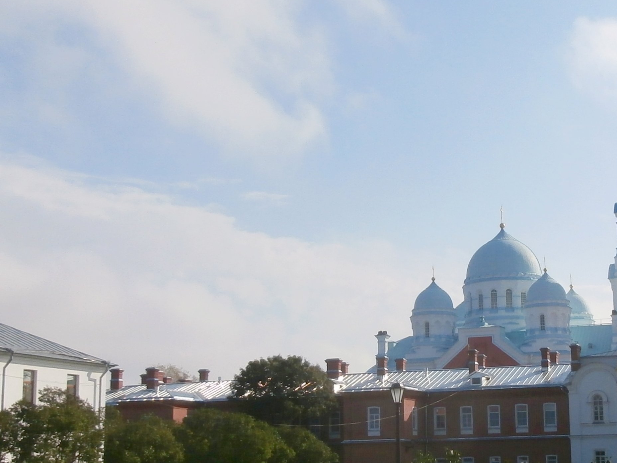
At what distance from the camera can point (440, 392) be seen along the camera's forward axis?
50.1 m

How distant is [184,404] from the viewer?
52.5 meters

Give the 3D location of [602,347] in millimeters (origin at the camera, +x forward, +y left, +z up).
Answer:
(62443, -18173, -7219)

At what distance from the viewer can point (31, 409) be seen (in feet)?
121

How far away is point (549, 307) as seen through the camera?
62515mm

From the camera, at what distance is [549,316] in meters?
62.4

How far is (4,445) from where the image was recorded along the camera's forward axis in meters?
35.9

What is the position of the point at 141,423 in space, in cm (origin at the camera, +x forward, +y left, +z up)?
(4023, 612, -723)

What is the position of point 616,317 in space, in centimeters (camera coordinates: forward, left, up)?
(5787, -1762, -491)

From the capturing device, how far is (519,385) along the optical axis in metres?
48.7

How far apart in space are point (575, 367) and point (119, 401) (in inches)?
900

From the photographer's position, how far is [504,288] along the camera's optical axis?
6495cm

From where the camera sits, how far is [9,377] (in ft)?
136
